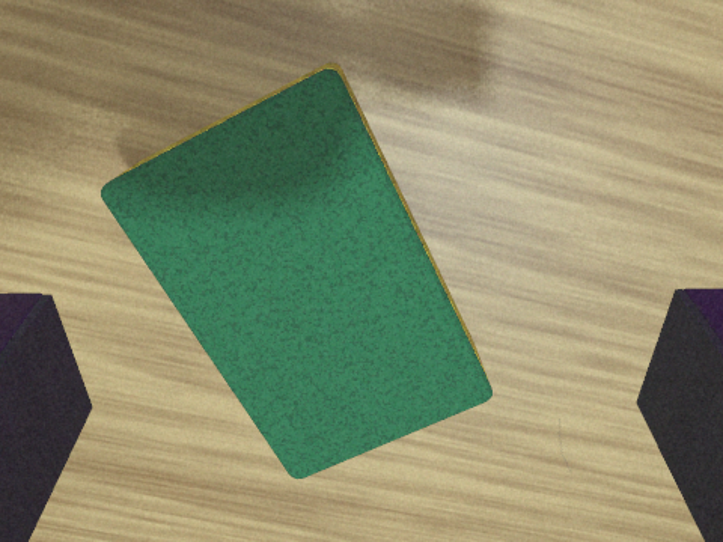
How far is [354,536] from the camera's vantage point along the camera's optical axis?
0.849 ft

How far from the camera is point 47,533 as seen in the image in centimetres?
25.5

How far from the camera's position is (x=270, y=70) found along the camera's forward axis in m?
0.19

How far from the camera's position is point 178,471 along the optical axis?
24.5cm

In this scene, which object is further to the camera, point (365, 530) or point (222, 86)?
point (365, 530)

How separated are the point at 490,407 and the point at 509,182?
8.8 centimetres

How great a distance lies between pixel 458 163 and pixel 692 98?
7.6 cm

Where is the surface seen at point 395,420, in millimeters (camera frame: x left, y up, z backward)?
(-11, -48, -197)

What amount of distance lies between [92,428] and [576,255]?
0.19m

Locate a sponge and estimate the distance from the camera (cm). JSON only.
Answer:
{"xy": [303, 274], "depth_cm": 17.8}

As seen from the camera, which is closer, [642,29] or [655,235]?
[642,29]

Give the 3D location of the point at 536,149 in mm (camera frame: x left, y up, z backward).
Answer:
(-57, 39, -199)

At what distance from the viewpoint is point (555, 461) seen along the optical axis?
24.6 centimetres

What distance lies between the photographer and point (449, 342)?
0.19 m

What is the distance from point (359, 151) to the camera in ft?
0.54

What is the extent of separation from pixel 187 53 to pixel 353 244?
7.7 cm

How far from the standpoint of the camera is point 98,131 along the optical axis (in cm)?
19.5
